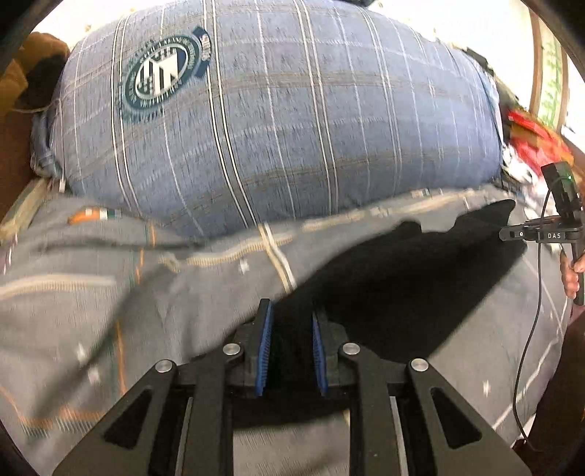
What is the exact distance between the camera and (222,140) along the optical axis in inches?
11.11

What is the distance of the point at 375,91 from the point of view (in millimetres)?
319

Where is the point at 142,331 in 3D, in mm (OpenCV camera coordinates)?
(-152, 87, 183)

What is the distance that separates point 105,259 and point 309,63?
15.69 inches

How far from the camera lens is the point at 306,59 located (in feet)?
0.876

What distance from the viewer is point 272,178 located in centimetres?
32.9

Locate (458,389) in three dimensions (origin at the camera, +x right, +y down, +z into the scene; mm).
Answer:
(179, 152, 153)

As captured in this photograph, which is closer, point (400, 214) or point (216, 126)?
point (216, 126)

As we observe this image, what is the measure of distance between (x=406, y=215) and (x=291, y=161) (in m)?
0.231

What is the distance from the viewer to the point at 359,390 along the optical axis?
0.057m

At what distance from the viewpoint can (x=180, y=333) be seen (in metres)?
0.215

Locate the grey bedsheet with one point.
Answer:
(91, 300)

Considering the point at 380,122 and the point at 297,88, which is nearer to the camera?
the point at 297,88

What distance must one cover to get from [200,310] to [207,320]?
17mm

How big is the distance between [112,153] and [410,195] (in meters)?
0.564

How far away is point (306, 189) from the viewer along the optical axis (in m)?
0.360

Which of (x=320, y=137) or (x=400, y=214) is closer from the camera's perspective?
(x=320, y=137)

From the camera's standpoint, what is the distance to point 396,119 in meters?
0.353

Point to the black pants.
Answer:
[421,278]
